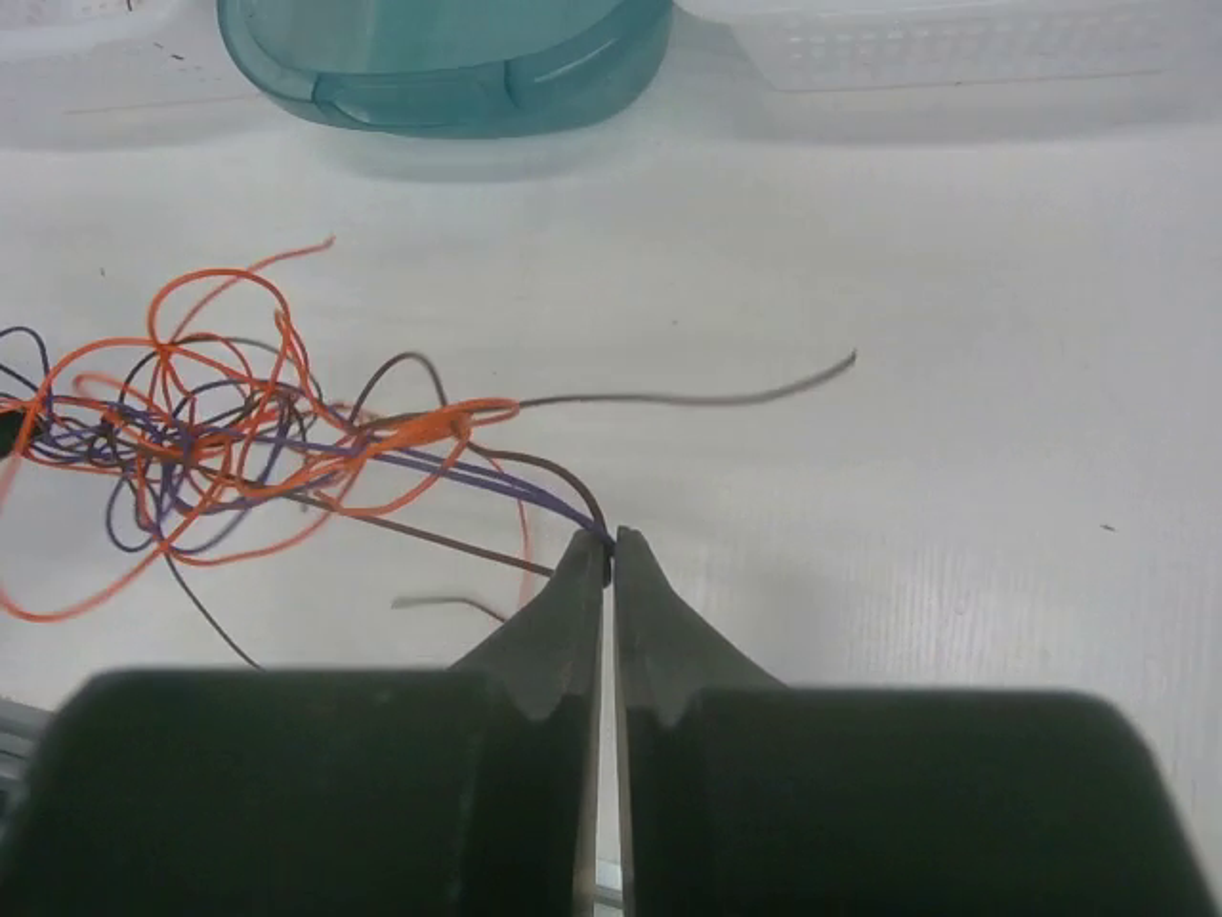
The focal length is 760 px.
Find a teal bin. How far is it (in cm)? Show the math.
Position in the image: (464, 48)
Endpoints: (243, 68), (655, 68)
Span in pixels = 655 - 243 = 412 px
Actual span ≈ 21.0 cm
Distance = focal length · actual span / span in pixels = 760 · 21.0 / 412 = 38.7 cm
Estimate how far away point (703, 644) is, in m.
0.09
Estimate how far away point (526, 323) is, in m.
0.41
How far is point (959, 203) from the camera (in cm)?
37.3
